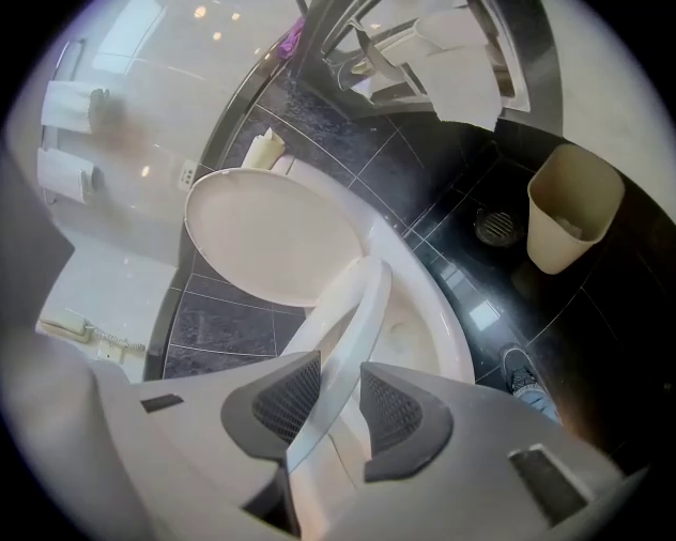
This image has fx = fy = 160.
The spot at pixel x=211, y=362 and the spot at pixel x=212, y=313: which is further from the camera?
the spot at pixel x=212, y=313
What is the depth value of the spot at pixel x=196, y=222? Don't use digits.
thirty-two centimetres
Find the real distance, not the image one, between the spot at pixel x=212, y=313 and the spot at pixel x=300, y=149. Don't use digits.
sixty-eight centimetres
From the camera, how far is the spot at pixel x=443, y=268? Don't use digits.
sixty-two centimetres
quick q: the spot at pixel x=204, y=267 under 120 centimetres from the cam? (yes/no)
yes
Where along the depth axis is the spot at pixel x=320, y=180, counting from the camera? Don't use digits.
thirty-nine centimetres
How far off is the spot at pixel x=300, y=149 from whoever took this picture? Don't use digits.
forty-four centimetres
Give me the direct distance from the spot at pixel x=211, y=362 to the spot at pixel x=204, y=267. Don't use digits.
forty centimetres
